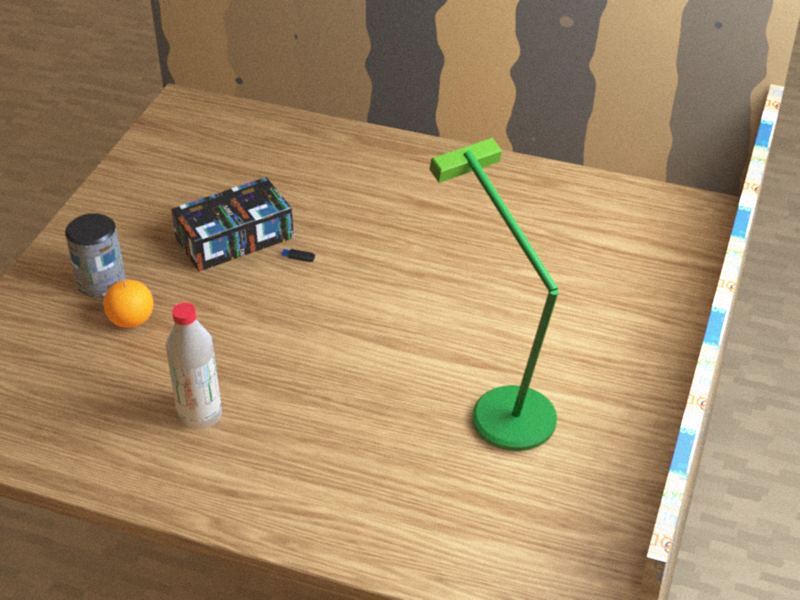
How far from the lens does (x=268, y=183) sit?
2.135 m

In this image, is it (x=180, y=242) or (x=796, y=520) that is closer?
(x=180, y=242)

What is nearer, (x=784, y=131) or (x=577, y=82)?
(x=577, y=82)

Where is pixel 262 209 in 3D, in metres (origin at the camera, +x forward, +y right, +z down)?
(2.086, -0.214, -0.141)

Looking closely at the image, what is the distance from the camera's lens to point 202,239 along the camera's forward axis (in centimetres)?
203.7

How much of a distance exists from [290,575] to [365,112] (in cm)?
95.9

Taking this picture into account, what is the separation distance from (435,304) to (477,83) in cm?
43.3

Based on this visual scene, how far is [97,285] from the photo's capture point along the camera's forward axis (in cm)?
201.1

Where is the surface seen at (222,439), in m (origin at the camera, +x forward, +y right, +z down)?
(1.819, -0.241, 0.189)

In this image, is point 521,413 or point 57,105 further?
point 57,105

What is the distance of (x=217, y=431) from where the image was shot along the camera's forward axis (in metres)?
1.830

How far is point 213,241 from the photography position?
205.1cm

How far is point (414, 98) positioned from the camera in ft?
7.536

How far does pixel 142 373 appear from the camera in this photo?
6.273 ft

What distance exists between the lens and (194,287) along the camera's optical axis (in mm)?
2047

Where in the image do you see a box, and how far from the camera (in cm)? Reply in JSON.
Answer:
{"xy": [232, 223], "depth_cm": 206.1}

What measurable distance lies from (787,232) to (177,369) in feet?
6.086

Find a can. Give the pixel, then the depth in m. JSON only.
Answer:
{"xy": [94, 253], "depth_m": 1.970}

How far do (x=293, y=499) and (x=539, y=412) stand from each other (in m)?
0.355
